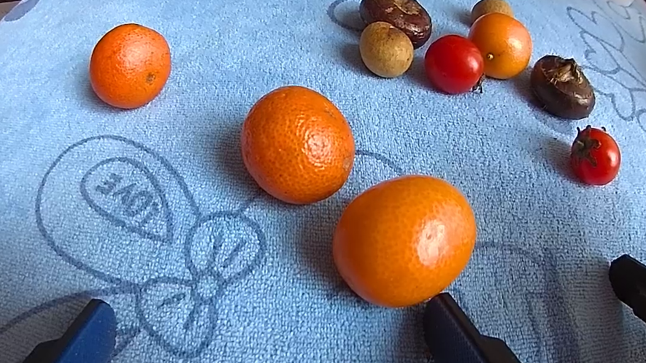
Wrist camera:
For the round orange @ (298,141) and the dark brown fruit @ (397,8) to be equally far from the camera by moving only the dark brown fruit @ (397,8), should the dark brown fruit @ (397,8) go toward the camera or away from the camera? Return JSON.
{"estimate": "toward the camera"}
Suppose someone stood far beyond both objects, looking straight back toward the camera. Which would be nearer to them, the dark brown fruit @ (397,8) or the round orange @ (298,141)? Return JSON.
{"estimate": "the dark brown fruit"}
From the camera's view, does putting your hand on the left side of the dark brown fruit @ (397,8) and pushing move the dark brown fruit @ (397,8) toward the round orange @ (298,141)? Return JSON.
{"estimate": "no"}
If the image were displayed upside down on a monitor, which of the round orange @ (298,141) or the dark brown fruit @ (397,8) would a viewer see further up the screen? Return JSON.
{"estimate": "the round orange"}
From the camera's view, which side of the round orange @ (298,141) should I push, left or right, to slide it toward the red tomato @ (455,64)? Return JSON.
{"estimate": "left"}
Suppose the lens faces south horizontally: is the red tomato @ (455,64) more to the west or east of the image centre? Return JSON.
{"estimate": "west"}
